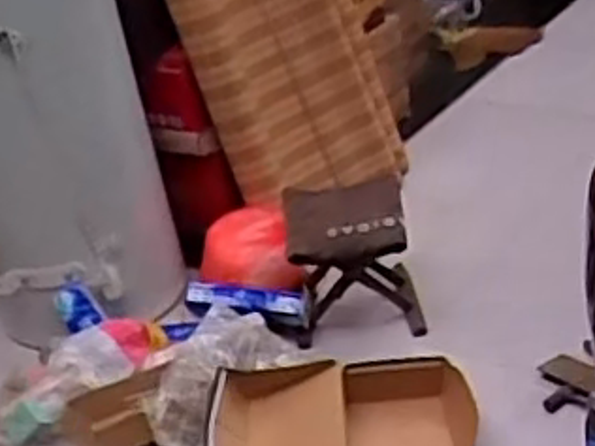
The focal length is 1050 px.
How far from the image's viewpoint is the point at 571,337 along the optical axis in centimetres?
209.9

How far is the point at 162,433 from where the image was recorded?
1920 mm

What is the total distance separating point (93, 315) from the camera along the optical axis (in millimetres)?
2182

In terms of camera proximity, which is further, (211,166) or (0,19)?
(211,166)

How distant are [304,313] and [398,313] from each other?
0.201m

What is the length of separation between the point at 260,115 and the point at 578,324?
2.736 feet

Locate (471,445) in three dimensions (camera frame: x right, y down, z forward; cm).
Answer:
(32.4, 41.4, 193.6)

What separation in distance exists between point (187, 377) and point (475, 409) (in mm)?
548

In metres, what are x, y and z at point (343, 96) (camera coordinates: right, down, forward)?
(0.112, -0.302, 2.528)

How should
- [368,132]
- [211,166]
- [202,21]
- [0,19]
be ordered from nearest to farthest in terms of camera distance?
1. [0,19]
2. [202,21]
3. [211,166]
4. [368,132]

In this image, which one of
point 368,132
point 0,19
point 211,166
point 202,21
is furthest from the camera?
point 368,132

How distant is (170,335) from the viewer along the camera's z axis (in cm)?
219.6

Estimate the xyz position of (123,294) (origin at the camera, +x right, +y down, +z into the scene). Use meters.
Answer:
(-0.362, 0.151, 2.254)

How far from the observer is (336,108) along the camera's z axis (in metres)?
2.539

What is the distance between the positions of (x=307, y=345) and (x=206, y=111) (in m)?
0.536

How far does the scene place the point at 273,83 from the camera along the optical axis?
2.365 meters

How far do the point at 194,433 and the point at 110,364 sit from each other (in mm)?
245

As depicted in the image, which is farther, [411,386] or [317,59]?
[317,59]

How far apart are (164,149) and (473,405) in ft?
2.954

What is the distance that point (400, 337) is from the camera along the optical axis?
2.237m

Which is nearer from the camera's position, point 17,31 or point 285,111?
point 17,31

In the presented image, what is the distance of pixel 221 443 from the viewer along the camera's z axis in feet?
6.329

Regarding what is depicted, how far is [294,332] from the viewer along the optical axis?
86.65 inches
